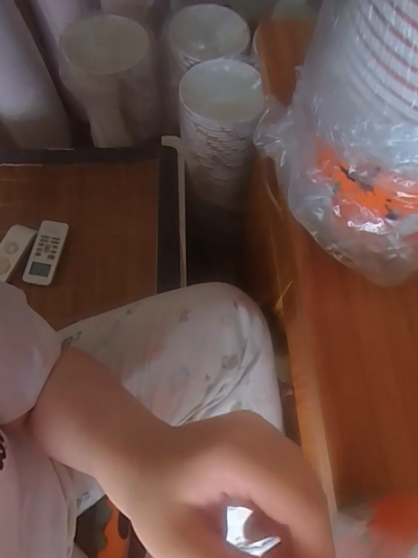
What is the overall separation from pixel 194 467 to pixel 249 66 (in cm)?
71.8

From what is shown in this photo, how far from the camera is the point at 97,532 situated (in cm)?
49.6

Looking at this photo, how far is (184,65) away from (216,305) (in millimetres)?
563

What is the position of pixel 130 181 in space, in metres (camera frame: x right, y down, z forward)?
(-0.165, -0.204, 0.753)

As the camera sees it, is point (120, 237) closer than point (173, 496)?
No

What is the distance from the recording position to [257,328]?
1.530ft

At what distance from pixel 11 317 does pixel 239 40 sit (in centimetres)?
63.9

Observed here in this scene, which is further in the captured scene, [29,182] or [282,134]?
[29,182]

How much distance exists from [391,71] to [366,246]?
147 mm

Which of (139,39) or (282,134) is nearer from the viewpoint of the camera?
(282,134)

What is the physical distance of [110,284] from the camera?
0.71 metres

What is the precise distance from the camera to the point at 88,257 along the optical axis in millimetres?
718

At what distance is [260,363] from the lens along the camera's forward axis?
1.497 ft

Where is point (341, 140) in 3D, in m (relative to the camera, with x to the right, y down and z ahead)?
(0.081, -0.085, 0.220)

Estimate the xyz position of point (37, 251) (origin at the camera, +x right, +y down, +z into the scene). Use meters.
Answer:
(-0.332, -0.053, 0.695)

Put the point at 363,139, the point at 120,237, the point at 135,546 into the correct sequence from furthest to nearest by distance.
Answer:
the point at 120,237 > the point at 135,546 > the point at 363,139

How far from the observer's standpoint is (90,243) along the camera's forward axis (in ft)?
2.39

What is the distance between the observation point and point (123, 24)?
2.627ft

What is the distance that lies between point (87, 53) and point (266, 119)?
1.721 ft

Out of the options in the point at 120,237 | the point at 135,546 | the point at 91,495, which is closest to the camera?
the point at 91,495

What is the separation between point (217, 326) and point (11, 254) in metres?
0.47

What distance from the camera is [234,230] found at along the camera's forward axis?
976 mm

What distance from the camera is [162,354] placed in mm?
430
